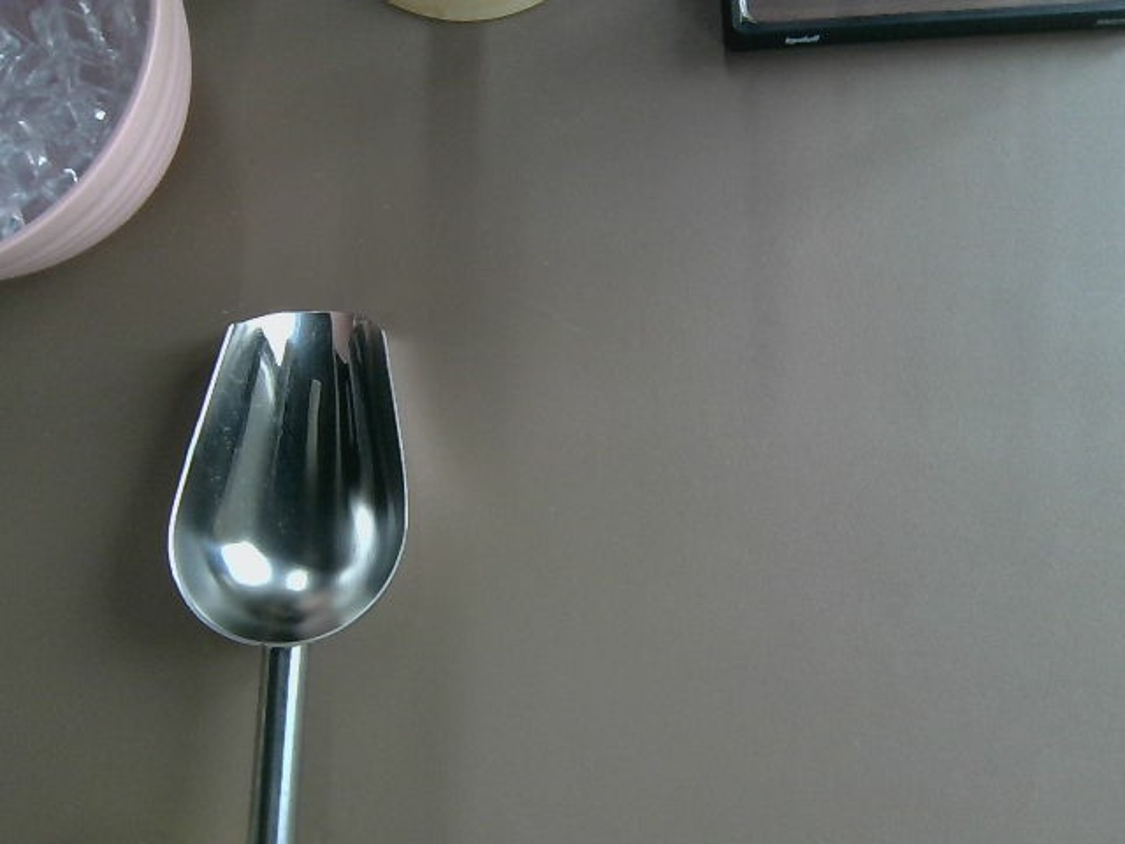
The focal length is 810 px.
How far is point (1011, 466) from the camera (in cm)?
37.8
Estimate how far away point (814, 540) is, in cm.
37.6
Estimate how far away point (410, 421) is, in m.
0.38
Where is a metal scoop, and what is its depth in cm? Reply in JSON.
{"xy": [290, 484], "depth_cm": 35.5}
